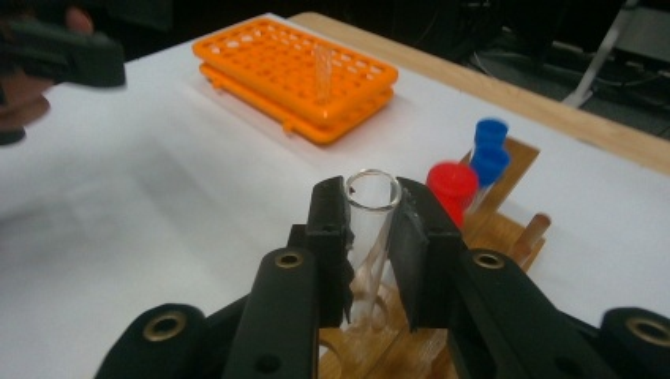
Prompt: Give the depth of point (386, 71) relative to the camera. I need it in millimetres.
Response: Around 376 mm

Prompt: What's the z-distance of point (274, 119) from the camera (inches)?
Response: Around 15.8 in

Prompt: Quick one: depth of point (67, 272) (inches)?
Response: Around 10.4 in

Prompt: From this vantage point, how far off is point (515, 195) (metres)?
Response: Around 0.312 m

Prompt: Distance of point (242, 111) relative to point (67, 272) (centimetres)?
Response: Around 23.7 cm

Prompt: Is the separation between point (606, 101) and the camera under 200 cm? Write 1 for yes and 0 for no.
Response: 1

